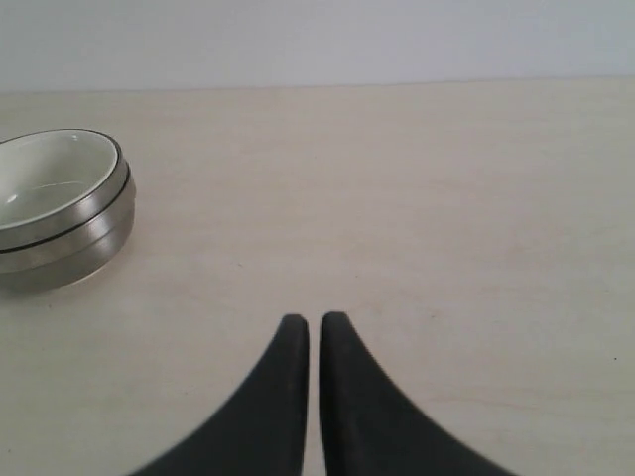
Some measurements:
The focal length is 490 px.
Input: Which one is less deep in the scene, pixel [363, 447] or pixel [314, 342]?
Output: pixel [363, 447]
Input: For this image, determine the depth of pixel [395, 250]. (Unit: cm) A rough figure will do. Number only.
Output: 39
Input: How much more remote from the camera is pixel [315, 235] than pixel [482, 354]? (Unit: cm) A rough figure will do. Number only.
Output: 10
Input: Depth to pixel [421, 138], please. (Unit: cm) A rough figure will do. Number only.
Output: 54
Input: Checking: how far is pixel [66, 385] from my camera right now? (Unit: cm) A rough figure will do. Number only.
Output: 31
